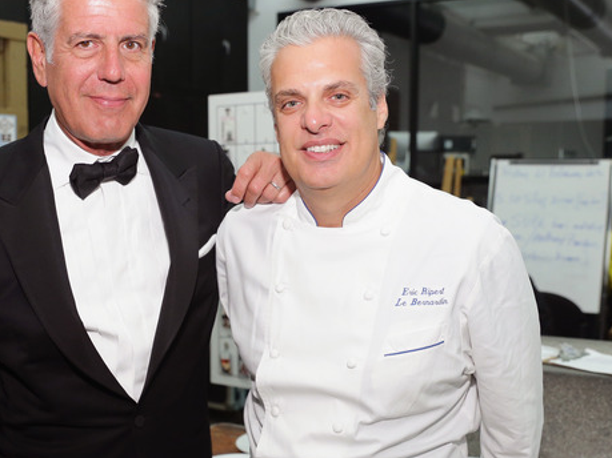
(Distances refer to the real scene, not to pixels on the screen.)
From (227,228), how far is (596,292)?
3.78m

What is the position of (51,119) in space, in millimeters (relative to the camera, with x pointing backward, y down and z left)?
(-1426, -214, 493)

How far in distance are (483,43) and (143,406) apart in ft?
18.3

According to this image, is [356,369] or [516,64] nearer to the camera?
[356,369]

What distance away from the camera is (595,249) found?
187 inches

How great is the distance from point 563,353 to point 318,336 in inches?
43.7

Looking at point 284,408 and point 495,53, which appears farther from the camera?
point 495,53

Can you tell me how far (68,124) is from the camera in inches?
51.6

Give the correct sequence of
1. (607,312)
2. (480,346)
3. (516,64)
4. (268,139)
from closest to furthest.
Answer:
1. (480,346)
2. (268,139)
3. (607,312)
4. (516,64)

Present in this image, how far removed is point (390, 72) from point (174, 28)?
463 cm

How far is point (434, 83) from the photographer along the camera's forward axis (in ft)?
21.4

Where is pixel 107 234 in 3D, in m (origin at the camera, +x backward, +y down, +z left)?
(-1.38, 0.01, 0.37)

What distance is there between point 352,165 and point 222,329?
9.85 feet

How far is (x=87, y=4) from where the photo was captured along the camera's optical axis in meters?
1.24

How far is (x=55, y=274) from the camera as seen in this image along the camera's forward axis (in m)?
1.27

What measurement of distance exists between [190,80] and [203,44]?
0.38m

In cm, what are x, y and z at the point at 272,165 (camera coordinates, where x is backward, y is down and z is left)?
(-148, -12, 7)

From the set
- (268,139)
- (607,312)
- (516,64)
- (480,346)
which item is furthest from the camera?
(516,64)

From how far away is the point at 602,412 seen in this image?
203 centimetres

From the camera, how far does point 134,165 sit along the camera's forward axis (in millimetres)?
1407

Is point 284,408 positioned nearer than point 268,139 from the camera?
Yes

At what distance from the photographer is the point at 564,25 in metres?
6.01

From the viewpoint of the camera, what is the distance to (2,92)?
10.5ft
